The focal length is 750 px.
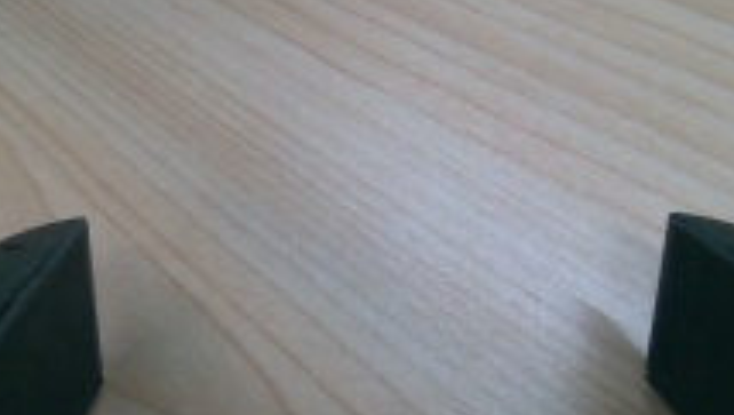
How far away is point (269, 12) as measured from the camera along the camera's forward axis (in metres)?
0.134

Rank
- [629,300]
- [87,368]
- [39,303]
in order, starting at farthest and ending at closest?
[629,300] > [87,368] > [39,303]

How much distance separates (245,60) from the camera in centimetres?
12.8

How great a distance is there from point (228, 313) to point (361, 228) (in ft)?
0.079

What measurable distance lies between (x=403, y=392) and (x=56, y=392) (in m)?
0.046

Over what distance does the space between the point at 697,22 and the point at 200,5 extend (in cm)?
9.0

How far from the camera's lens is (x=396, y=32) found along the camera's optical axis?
13.3cm

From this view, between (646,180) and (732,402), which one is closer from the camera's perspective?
(732,402)

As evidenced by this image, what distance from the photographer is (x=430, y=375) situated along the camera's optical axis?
10.3 centimetres

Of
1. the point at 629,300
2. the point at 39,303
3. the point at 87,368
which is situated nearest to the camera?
the point at 39,303

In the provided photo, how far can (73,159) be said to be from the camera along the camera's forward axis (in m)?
0.116

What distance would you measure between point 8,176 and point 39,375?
55 millimetres

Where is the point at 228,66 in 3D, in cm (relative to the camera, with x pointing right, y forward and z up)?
(-2.4, 12.7, 2.4)

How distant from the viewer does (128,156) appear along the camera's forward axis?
11.7 cm

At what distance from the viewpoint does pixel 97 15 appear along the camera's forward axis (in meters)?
0.131

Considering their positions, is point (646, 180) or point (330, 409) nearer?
point (330, 409)

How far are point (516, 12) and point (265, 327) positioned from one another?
7.4 cm

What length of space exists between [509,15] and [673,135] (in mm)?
35

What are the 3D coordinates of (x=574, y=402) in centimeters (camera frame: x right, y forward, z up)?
(2.8, 10.3, -2.6)

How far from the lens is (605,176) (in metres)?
0.122

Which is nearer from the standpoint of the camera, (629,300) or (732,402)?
(732,402)

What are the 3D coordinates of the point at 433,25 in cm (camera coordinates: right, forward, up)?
(1.2, 13.5, 3.3)

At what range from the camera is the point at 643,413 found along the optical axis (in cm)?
10.3
